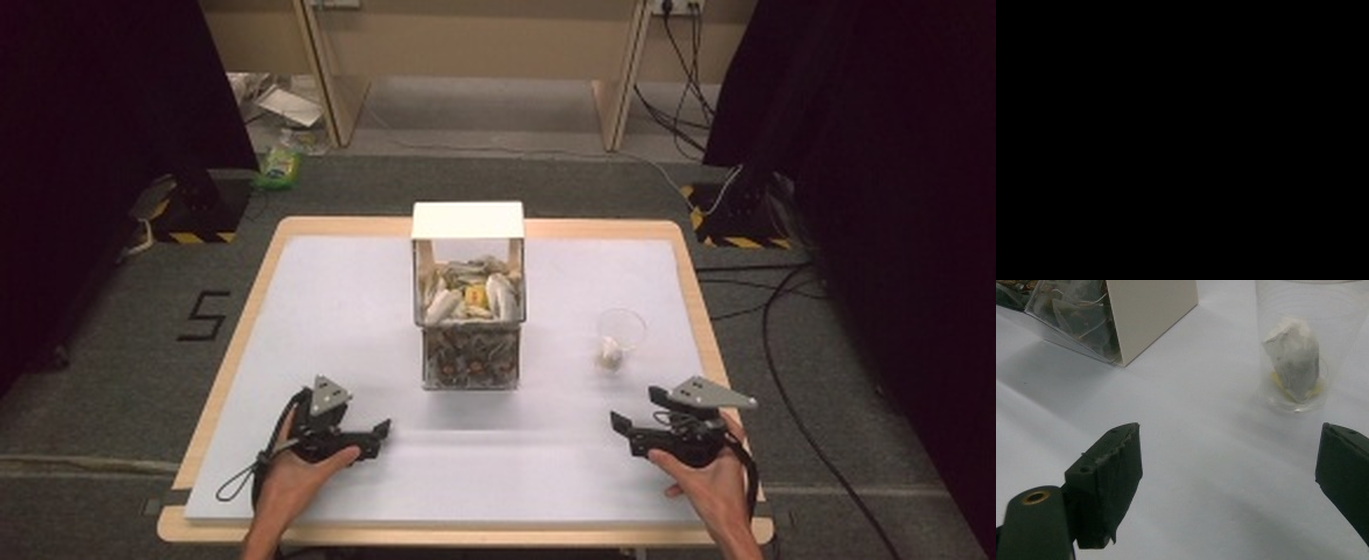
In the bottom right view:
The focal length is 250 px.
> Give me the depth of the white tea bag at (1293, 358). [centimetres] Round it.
14 centimetres
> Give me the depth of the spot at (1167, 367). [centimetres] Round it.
23 centimetres
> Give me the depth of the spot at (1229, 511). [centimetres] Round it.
14 centimetres
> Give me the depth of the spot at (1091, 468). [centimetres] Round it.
7 centimetres
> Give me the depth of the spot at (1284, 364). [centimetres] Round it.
15 centimetres
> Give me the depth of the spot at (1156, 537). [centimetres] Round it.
14 centimetres
